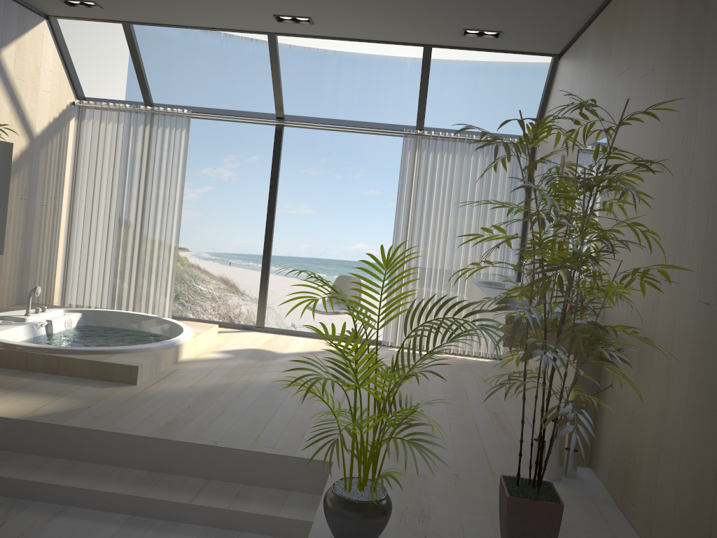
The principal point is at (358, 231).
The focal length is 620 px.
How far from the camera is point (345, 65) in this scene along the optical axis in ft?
53.4

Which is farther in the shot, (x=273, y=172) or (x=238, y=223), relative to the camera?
(x=238, y=223)

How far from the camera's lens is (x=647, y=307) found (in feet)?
9.16

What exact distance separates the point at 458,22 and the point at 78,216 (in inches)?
161

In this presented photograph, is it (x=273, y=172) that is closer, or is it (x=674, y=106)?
(x=674, y=106)

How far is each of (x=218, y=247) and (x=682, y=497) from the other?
14.5 m

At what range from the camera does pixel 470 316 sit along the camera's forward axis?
588cm

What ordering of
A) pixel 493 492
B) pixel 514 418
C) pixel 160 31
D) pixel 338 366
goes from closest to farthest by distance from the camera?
pixel 338 366
pixel 493 492
pixel 514 418
pixel 160 31

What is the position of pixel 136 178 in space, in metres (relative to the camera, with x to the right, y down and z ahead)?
(-2.20, -0.52, 6.14)

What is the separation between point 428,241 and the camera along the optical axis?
5.86 m

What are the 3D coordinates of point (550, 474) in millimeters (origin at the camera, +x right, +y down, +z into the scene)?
(968, 1222, 3120)

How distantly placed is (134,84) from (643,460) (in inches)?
567

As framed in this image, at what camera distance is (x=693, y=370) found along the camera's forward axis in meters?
2.29

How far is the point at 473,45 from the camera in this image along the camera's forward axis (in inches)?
205

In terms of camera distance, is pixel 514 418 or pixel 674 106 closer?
pixel 674 106

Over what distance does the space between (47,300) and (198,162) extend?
389 inches

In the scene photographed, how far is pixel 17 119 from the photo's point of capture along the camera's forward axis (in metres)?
5.35

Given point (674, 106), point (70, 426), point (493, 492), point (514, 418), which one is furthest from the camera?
point (514, 418)

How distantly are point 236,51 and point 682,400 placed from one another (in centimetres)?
1507

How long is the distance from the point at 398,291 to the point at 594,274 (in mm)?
3747

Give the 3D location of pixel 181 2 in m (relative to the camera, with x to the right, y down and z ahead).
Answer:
(-1.39, -1.79, 4.85)

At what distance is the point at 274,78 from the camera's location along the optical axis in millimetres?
5776

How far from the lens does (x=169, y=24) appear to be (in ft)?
18.1
